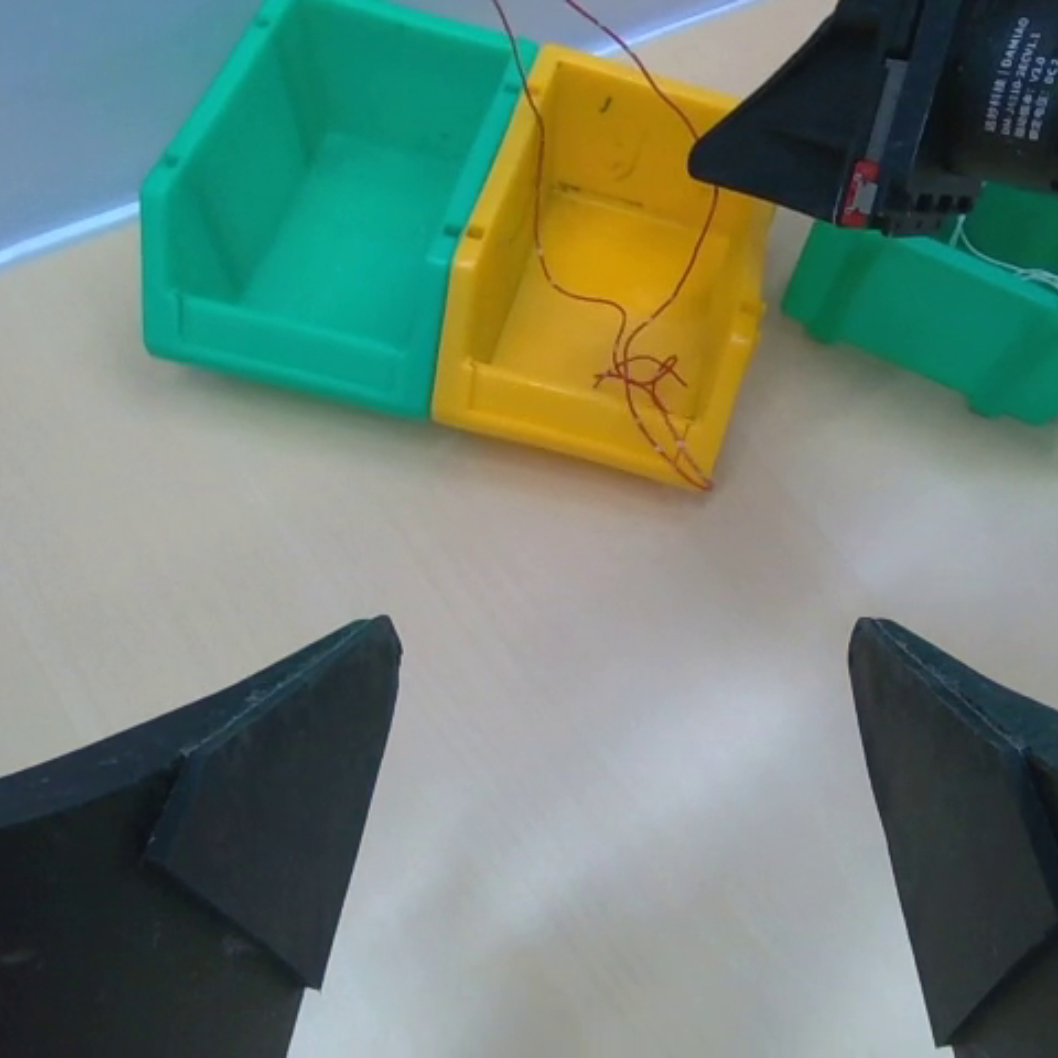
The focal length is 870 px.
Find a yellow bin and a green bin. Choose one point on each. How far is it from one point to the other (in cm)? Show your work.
Yellow bin: at (525, 351), depth ≈ 41.0 cm
Green bin: at (309, 199), depth ≈ 42.9 cm
Difference in the image plane ≈ 13.8 cm
Depth difference = 42.9 − 41.0 = 1.9 cm
Straight-line distance = √(difference in the image plane² + depth difference²) = √(13.8² + 1.9²) = 13.9 cm
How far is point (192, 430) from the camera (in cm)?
37.3
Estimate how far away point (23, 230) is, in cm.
40.0
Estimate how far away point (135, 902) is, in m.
0.08
